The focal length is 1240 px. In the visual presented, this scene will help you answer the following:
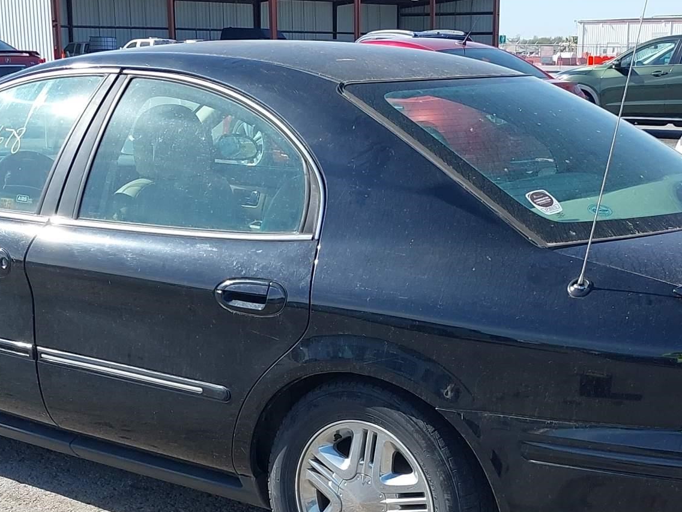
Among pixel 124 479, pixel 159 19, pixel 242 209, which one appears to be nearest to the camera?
pixel 242 209

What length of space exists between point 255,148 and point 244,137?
0.22 feet

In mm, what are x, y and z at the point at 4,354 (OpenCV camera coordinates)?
(-1136, 335, 4220)

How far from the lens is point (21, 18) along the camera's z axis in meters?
31.7

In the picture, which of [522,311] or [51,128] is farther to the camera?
[51,128]

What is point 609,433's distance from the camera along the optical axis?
3.04 metres

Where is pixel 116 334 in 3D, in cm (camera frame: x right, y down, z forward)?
(-70, 25, 389)

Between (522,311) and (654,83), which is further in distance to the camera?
(654,83)

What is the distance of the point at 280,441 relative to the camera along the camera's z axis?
11.8ft

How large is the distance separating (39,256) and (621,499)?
6.79ft

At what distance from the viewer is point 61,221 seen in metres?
4.12

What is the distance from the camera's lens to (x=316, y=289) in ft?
11.3

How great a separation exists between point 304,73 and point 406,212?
2.25 feet

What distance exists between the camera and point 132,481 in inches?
183

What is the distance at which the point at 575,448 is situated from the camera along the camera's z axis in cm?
307

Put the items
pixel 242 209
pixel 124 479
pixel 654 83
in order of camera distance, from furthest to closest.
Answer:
pixel 654 83 → pixel 124 479 → pixel 242 209

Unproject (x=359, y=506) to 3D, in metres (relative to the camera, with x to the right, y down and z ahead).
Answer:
(0.05, 0.70, 3.45)

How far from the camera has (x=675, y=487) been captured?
2.98 meters

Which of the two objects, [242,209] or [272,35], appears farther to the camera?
[272,35]

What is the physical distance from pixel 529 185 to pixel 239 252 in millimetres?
855

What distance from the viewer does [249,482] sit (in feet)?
12.3

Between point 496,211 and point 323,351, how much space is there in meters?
0.60

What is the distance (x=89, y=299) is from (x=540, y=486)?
161 cm
